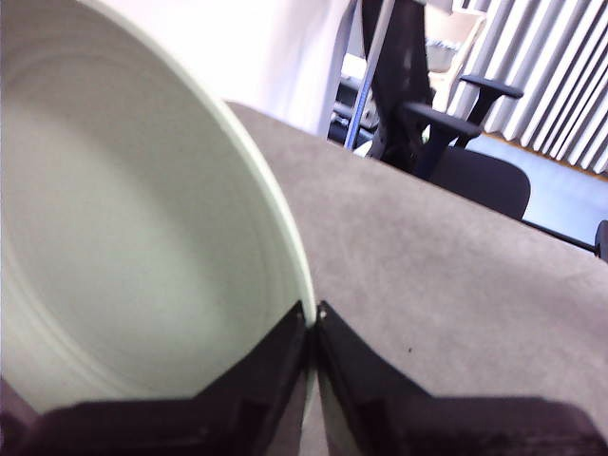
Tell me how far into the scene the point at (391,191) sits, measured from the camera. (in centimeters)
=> About 72.4 centimeters.
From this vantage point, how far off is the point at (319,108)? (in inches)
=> About 55.1 inches.
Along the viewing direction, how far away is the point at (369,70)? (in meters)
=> About 1.091 meters.
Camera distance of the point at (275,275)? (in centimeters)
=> About 13.9 centimeters.
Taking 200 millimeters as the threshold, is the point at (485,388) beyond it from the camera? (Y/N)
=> Y.
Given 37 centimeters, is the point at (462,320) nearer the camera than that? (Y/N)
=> N.
